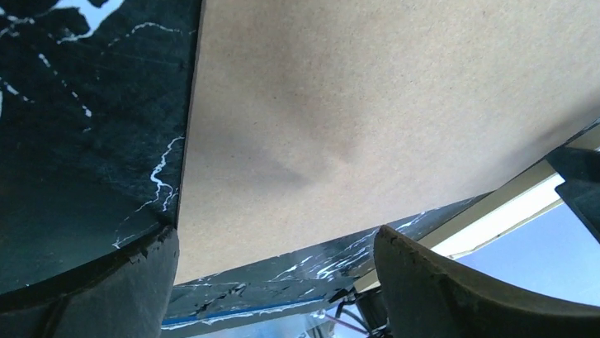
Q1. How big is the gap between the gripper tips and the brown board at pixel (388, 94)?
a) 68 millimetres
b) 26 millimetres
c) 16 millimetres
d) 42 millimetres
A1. a

